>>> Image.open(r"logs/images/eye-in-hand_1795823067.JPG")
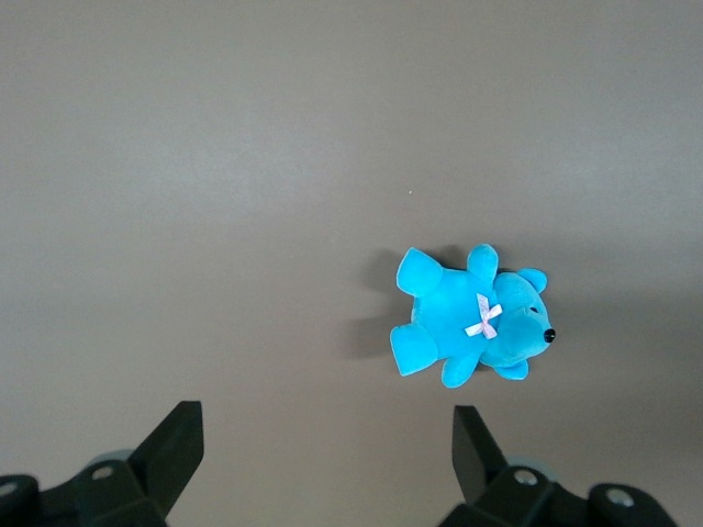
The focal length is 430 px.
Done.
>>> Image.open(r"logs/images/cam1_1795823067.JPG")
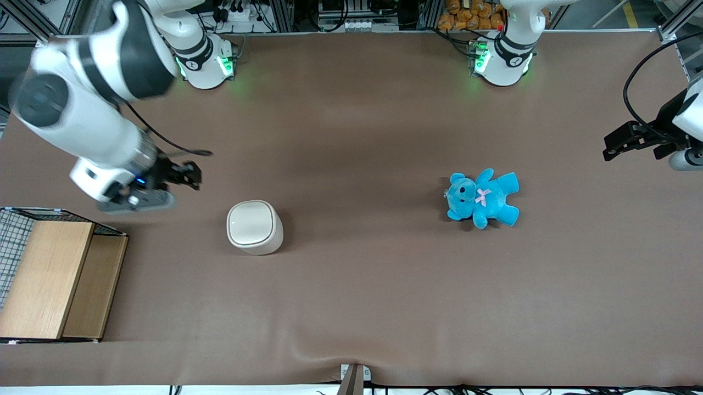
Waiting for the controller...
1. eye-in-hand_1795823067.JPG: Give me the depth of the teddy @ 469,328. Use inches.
19.9 in
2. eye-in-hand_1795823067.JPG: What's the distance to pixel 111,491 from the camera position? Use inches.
3.6 in
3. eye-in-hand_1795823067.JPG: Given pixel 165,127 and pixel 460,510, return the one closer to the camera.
pixel 460,510
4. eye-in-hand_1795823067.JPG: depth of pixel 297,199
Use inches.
20.9 in
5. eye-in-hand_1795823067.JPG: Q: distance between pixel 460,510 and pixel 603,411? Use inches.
22.8 in
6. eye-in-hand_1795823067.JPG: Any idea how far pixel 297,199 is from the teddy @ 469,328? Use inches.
10.3 in
